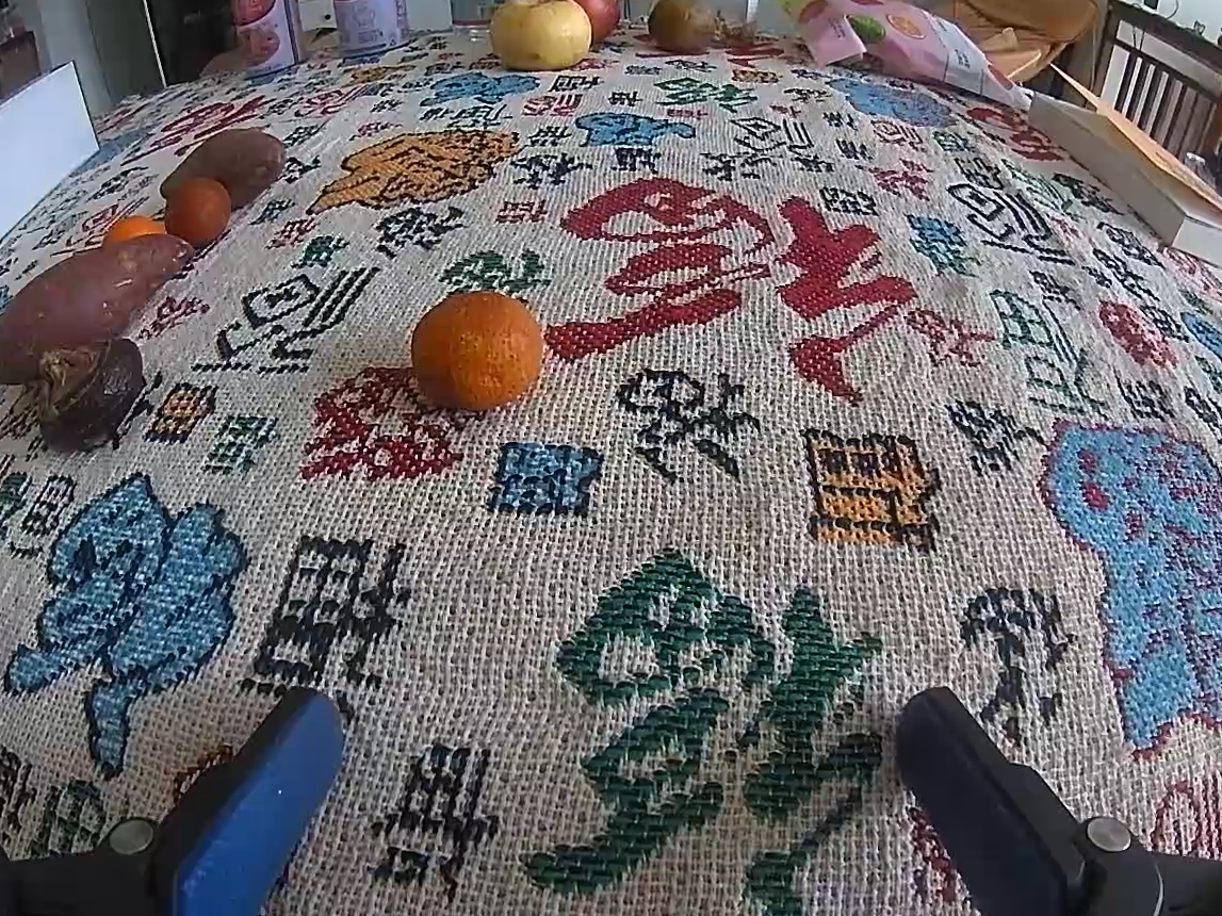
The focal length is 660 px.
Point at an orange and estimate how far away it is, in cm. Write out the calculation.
Location: (478, 341)
Endpoints: (411, 350), (541, 350)
Apparent size = 541 - 411 = 130 px
Physical size ~ 3.1 cm
Distance from the camera = focal length * physical size / apparent size = 660 * 3.1 / 130 = 15.7 cm
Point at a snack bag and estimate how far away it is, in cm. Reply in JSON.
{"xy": [916, 44], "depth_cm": 36.7}
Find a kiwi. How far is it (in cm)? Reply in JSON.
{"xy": [680, 23], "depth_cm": 38.0}
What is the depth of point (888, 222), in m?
0.227
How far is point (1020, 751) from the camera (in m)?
0.103
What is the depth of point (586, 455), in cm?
14.9
